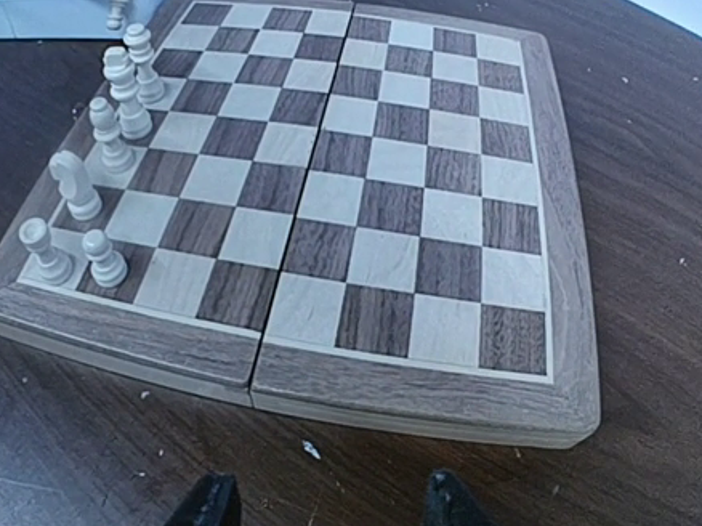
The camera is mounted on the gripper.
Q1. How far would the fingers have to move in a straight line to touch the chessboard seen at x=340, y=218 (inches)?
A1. ~6.7 inches

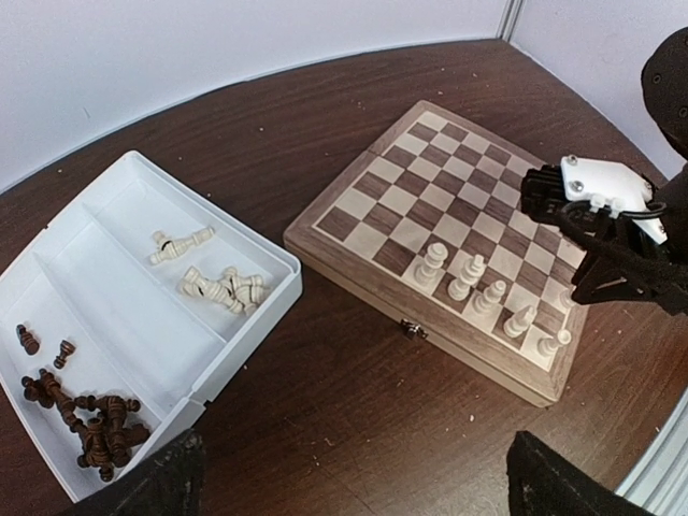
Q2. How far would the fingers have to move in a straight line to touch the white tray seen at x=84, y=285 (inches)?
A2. ~14.0 inches

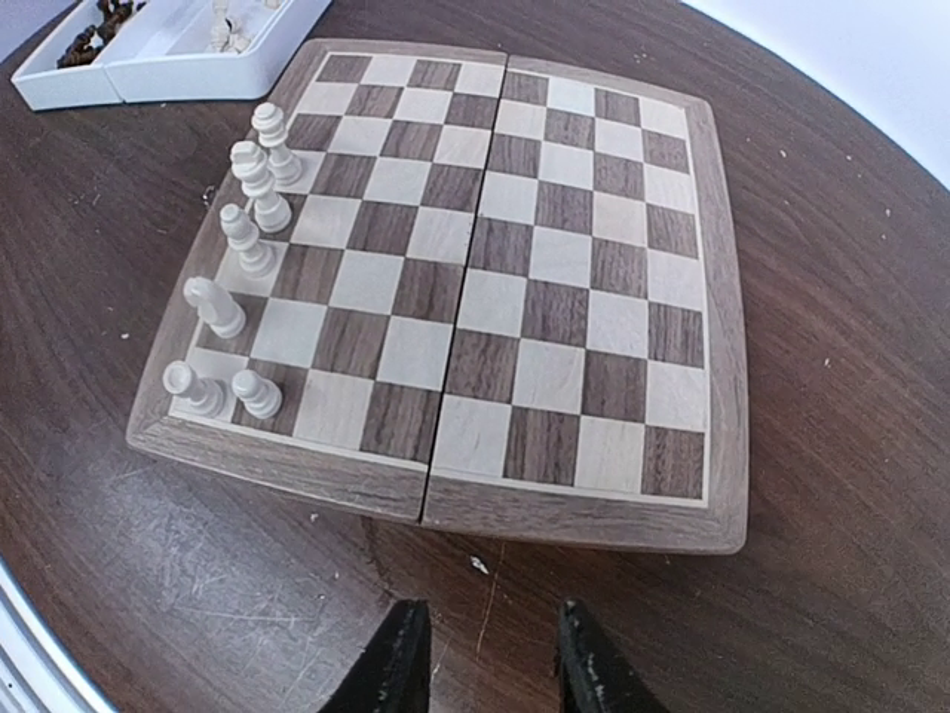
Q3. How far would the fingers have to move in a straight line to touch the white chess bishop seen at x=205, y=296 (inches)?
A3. ~6.4 inches

